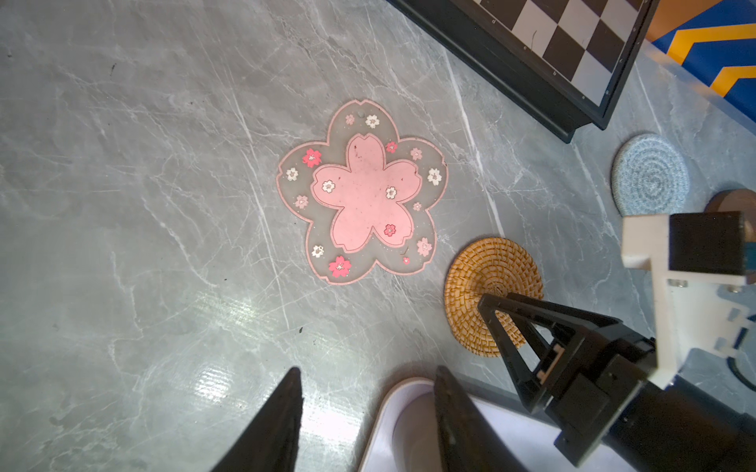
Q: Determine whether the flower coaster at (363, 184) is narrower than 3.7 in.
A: No
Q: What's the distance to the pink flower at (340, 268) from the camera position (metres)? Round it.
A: 0.23
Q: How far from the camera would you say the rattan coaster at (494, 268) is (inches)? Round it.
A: 10
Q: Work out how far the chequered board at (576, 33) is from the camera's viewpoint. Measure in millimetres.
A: 245
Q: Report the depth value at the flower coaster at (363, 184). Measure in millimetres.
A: 238
